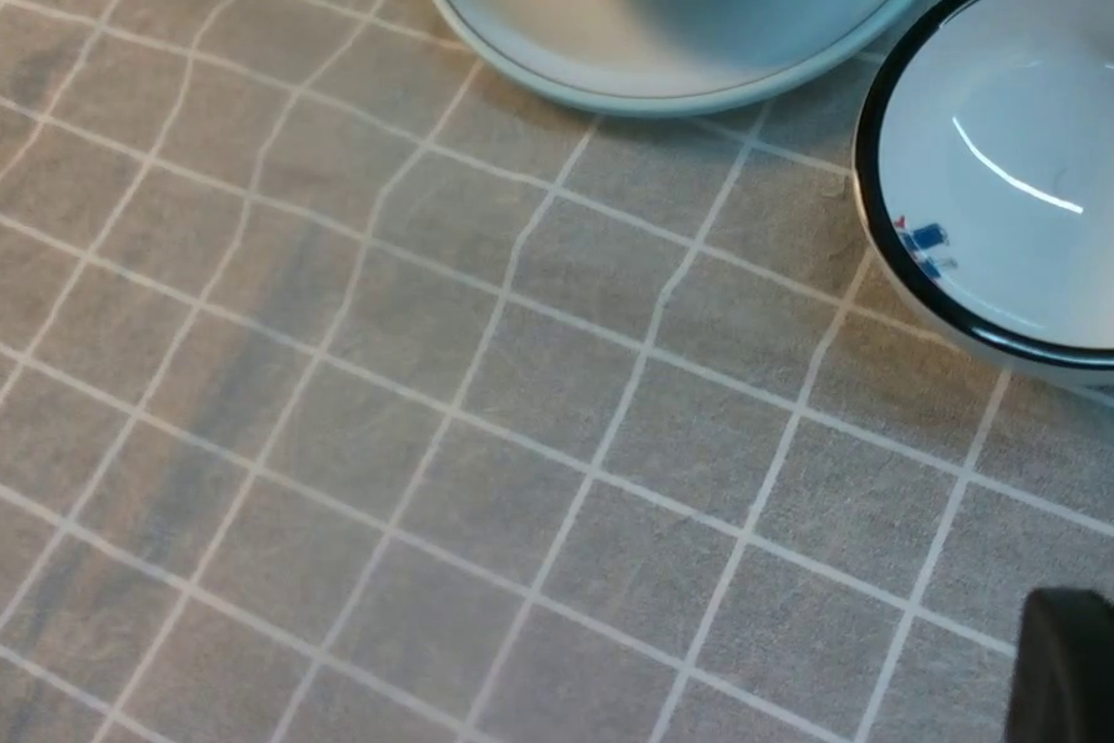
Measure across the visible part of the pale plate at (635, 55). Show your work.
True span ≈ 14.7 cm
Edges: (441, 11), (904, 11)
Span in the image = 904 − 441 = 463 px
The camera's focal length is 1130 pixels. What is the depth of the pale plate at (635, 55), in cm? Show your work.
Depth = focal length × true span ÷ span in the image = 1130 × 14.7 ÷ 463 = 35.9 cm
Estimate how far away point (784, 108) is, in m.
0.35
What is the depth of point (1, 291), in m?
0.38
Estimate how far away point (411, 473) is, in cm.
33.5
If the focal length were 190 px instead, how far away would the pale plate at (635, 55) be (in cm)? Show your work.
Depth = focal length × true span ÷ span in the image = 190 × 14.7 ÷ 463 = 6.0 cm
